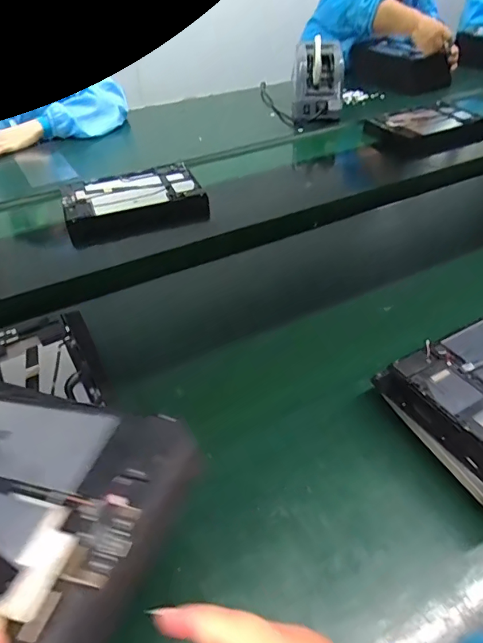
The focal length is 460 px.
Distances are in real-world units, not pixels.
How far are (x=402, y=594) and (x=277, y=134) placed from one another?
1048 mm

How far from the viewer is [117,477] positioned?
23.8 centimetres

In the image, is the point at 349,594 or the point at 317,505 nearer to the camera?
the point at 349,594

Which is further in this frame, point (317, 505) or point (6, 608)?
point (317, 505)

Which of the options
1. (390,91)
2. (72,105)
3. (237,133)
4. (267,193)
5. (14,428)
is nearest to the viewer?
(14,428)

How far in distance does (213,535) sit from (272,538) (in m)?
0.050

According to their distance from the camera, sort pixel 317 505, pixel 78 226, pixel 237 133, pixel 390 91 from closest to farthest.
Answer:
pixel 317 505
pixel 78 226
pixel 237 133
pixel 390 91

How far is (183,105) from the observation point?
1.209 meters

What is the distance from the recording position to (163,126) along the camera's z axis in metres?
1.186

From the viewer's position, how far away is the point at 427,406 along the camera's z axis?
419 millimetres

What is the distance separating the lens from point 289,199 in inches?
50.76

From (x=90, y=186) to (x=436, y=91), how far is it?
106.8cm

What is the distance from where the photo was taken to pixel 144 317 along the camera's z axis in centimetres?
63.2

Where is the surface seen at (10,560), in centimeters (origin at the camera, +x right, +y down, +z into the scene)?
(-11.2, 11.5, 22.1)

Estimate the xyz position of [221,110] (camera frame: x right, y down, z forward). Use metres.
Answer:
(-0.052, -0.555, 1.203)

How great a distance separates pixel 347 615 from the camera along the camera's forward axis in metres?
0.346

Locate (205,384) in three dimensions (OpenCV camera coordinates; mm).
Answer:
(-49, 86, 621)

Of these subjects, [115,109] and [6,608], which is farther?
[115,109]

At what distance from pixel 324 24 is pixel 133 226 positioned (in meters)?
1.027

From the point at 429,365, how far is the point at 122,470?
317mm

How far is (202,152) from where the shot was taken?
1140 millimetres

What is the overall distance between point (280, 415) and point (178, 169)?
53.2 centimetres

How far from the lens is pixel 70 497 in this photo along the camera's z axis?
23.6 cm
